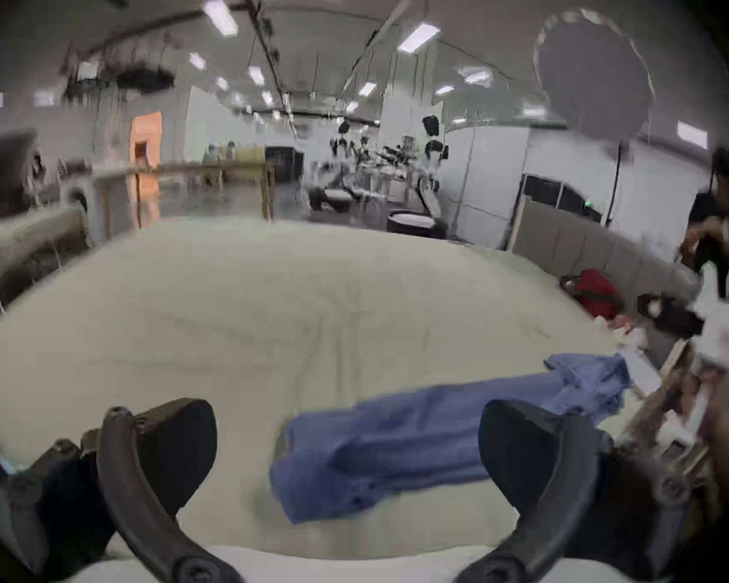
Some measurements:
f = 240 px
**Guess how far the point at (447, 218) is from the lens. Tell me briefly.**
Roughly 3.67 m.

**For this photo, is the point at (400, 102) or the point at (193, 295) closer to the camera? Tell me briefly.**
The point at (193, 295), by the look of it.

**What's the depth to the point at (328, 256)? Answer in a sentence.**
The point at (328, 256) sits about 0.65 m away.

**Tell me how far it is between the point at (400, 102) and the point at (447, 218). Tell me briefly.**
Approximately 3.51 m.

